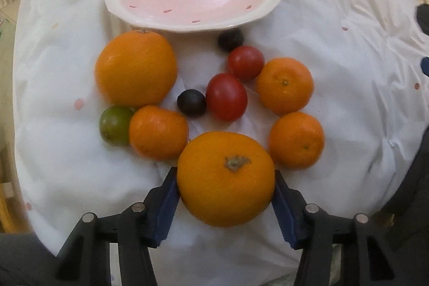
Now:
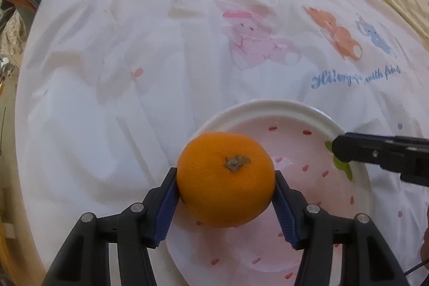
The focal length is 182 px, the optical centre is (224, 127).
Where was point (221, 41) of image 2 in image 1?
out of view
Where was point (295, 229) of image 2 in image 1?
on the gripper
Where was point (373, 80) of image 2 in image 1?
out of view
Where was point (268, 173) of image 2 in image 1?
on the gripper
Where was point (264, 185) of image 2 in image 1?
on the gripper
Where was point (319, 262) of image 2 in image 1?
on the gripper
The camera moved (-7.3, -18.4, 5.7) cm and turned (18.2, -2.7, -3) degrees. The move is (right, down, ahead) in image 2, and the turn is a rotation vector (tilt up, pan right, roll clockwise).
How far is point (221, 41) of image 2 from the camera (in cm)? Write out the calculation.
Match in image 1: out of view, so can't triangulate
Depth by eye ≈ 20.2 cm
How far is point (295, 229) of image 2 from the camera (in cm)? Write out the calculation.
Match in image 1: it moves with the camera, so can't triangulate
Depth by eye ≈ 6.5 cm
